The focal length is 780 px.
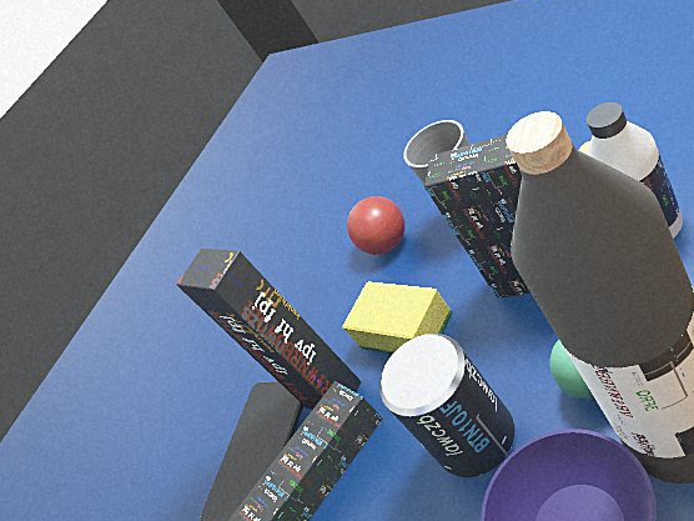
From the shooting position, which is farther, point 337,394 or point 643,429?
point 337,394

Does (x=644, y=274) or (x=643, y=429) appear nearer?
(x=644, y=274)

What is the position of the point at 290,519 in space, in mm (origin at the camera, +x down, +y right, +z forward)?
(226, -49, 698)

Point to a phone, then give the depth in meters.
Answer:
(251,449), 0.797 meters

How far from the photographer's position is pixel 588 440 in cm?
58.6

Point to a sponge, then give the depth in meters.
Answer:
(395, 316), 0.761 meters

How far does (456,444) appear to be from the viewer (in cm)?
61.4

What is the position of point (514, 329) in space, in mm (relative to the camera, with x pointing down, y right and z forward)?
(64, 157, 728)

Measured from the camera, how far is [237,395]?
2.861ft

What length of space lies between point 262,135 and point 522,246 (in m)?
0.85

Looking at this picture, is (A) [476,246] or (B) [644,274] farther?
(A) [476,246]

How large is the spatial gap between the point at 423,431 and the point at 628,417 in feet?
0.52

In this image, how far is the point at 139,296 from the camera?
1113mm

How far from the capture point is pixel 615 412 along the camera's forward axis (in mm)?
516

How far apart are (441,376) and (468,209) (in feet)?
0.52

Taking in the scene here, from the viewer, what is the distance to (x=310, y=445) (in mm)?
714

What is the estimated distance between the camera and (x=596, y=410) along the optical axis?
0.63 m

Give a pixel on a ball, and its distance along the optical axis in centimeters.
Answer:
[376,225], 85.0 centimeters

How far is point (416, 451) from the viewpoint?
2.296ft

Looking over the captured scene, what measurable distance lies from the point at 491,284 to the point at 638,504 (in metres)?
0.25

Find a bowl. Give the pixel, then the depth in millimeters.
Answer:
[568, 516], 585 millimeters
